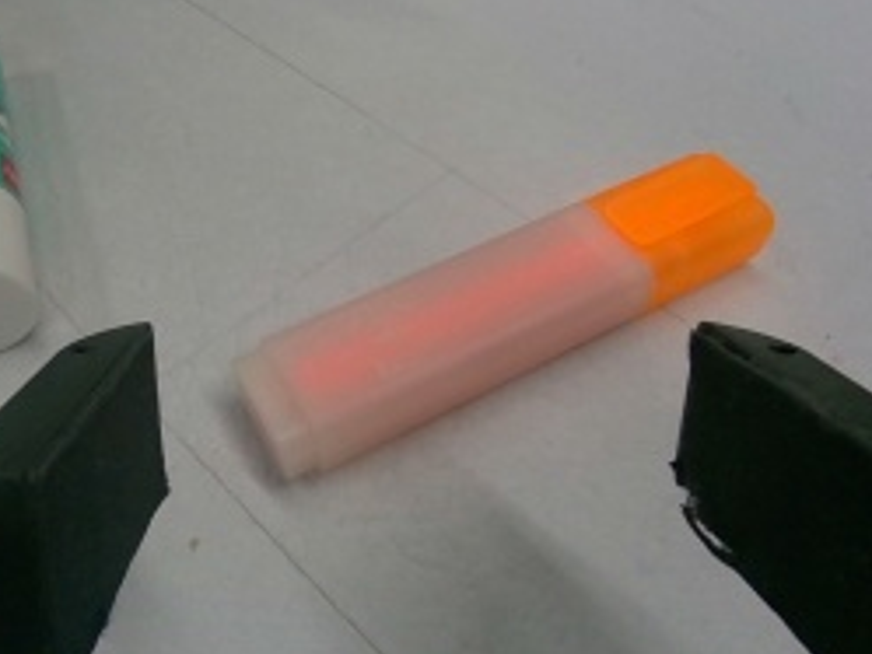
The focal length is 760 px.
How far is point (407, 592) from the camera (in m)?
0.126
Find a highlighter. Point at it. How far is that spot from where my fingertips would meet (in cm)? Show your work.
Where the fingertips would meet: pixel (412, 372), depth ≈ 11.2 cm
Highlighter: pixel (506, 306), depth ≈ 14.4 cm
Ahead = object depth − fingertip depth = 14.4 − 11.2 = 3.2 cm
Right of the fingertips ≈ 2.0 cm
Down from the fingertips ≈ -1.1 cm
Total distance = √(ahead² + right² + down²) = √(3.2² + 2.0² + (-1.1)²) = 3.9 cm
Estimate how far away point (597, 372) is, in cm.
15.3
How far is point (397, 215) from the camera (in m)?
0.179
